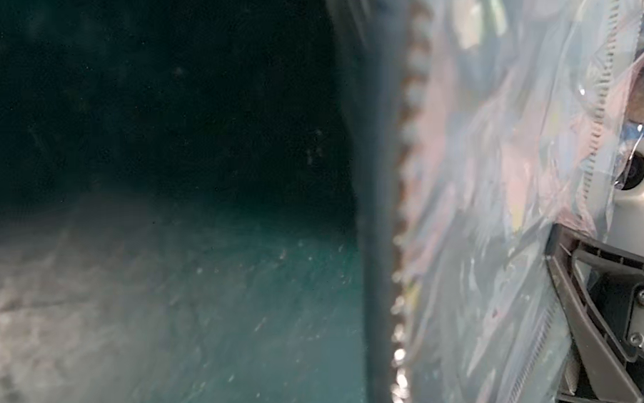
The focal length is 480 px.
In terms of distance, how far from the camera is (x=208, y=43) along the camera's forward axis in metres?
0.10

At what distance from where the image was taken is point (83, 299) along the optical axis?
107mm

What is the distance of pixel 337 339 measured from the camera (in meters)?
0.19

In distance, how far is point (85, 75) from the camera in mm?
91

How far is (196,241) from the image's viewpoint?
0.12 m

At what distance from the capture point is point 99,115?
0.10 metres

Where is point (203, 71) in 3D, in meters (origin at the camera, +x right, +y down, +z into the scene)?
(-0.022, -0.025, 0.106)

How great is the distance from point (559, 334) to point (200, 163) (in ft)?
0.46

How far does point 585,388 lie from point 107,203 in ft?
0.63

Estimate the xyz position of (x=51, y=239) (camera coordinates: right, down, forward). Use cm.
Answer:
(-4.5, 0.6, 9.8)

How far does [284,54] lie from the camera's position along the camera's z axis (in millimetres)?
118

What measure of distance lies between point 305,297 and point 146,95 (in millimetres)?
84

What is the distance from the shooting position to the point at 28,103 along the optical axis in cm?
8.7

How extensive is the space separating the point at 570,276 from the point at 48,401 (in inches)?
6.13

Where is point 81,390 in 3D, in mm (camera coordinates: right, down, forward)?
(-48, 37, 115)

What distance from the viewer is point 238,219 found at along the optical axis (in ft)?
0.42

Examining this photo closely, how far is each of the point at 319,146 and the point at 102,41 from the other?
62 millimetres
